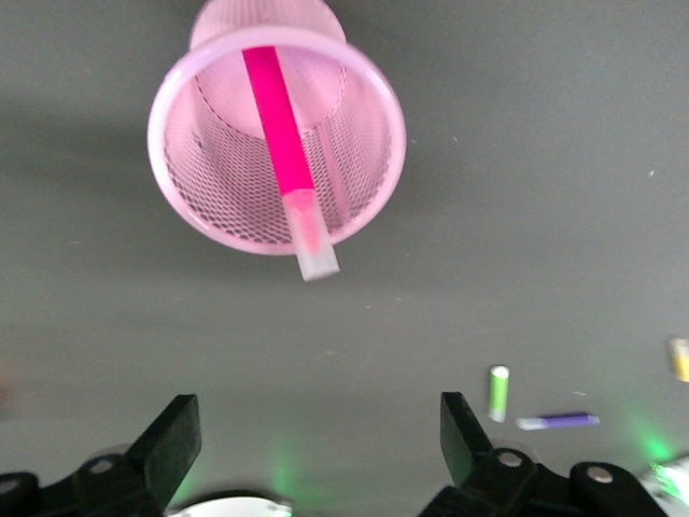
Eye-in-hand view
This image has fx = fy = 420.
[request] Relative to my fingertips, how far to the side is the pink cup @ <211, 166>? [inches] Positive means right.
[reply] -2.1
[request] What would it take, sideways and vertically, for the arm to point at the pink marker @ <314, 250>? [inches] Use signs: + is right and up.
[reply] [0.0, 2.7]
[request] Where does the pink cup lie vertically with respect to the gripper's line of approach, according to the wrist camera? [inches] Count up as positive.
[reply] 4.1
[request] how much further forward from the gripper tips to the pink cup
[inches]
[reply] 1.5
